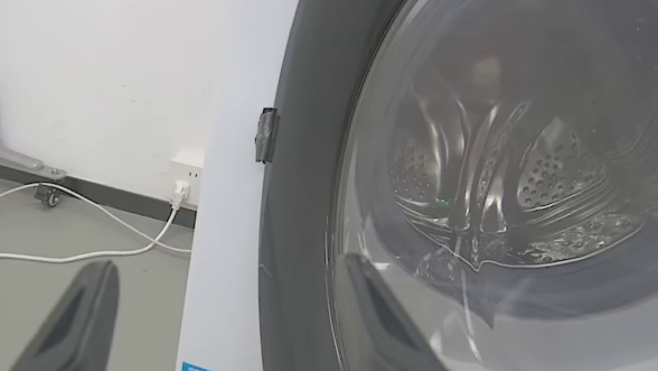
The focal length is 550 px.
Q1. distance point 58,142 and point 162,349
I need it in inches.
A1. 24.8 inches.

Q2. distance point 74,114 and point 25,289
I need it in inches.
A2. 17.5 inches.

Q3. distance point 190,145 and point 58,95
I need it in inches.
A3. 12.6 inches.

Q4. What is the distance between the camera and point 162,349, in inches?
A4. 33.4 inches.

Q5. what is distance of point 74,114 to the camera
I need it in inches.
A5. 46.7 inches.

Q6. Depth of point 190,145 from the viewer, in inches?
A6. 46.2 inches.

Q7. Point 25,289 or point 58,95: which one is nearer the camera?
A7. Point 25,289.

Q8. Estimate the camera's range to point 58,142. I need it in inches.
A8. 47.9 inches.

